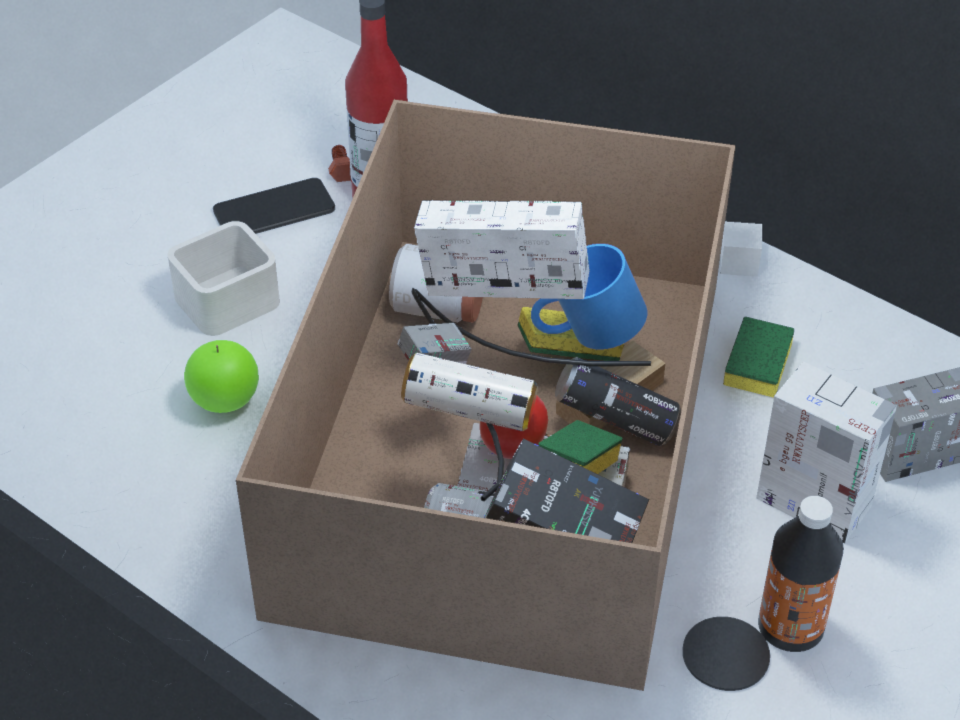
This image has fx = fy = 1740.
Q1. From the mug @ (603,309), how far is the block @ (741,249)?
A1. ~30 centimetres

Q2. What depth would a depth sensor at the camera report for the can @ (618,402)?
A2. ~190 centimetres

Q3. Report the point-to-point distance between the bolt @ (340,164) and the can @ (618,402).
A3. ~57 centimetres

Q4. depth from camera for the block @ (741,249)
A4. ~212 centimetres

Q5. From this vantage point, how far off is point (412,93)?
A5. ~241 centimetres

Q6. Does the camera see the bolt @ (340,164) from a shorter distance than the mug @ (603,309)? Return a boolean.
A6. false

